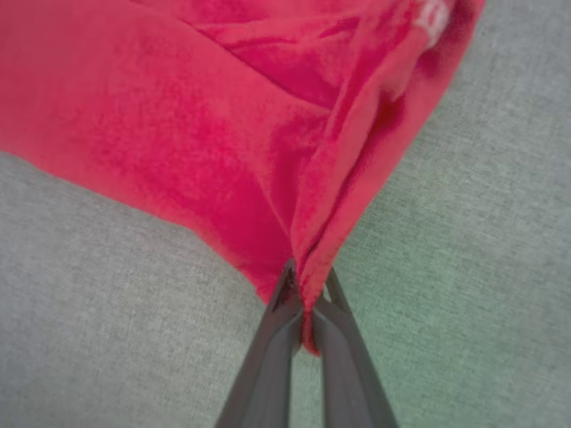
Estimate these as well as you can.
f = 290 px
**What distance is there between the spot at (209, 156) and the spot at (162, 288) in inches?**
Close to 2.2 in.

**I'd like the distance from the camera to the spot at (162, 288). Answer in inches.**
Estimated at 4.7 in.

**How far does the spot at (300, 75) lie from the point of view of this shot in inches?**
The camera is 4.0 in from the spot at (300, 75).

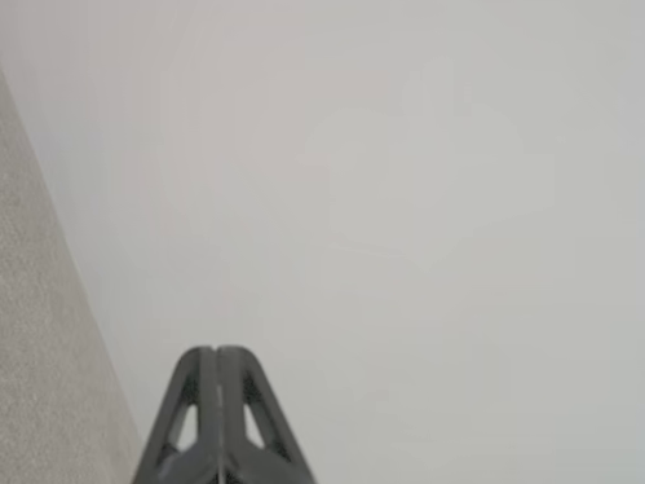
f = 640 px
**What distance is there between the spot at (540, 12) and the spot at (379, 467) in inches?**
Close to 22.0 in.

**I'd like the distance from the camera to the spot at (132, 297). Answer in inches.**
Estimated at 26.7 in.

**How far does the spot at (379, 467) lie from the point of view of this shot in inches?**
The camera is 32.7 in from the spot at (379, 467).

